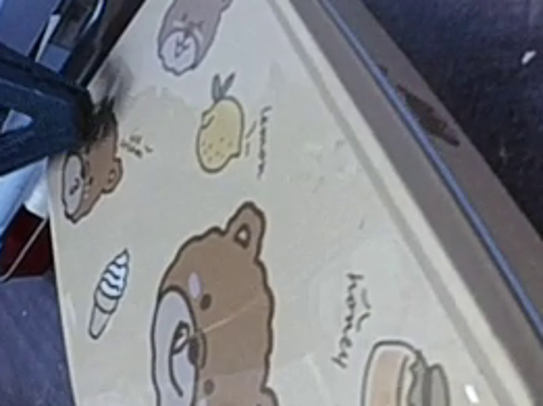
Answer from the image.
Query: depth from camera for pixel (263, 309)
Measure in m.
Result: ~0.136 m.
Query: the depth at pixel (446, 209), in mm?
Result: ~118 mm.
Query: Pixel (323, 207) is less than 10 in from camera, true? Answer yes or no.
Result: Yes.
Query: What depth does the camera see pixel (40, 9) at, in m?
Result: ~0.546 m.
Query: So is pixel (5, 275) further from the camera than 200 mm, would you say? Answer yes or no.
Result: Yes.
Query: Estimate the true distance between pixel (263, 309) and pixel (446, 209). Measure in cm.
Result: ~4.1 cm.
